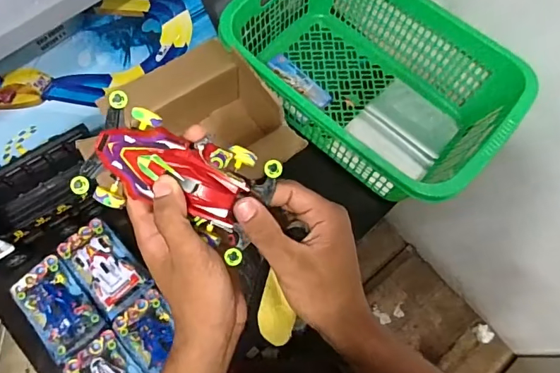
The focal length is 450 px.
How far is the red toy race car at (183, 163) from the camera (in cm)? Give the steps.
Edge pixels: (107, 95), (282, 173)
Physical span: about 14.5 cm
Span in the image = sqrt((282 - 107)^2 + (173 - 95)^2) = 192 px
Depth = focal length * physical span / span in the image = 450 * 14.5 / 192 = 34.0 cm
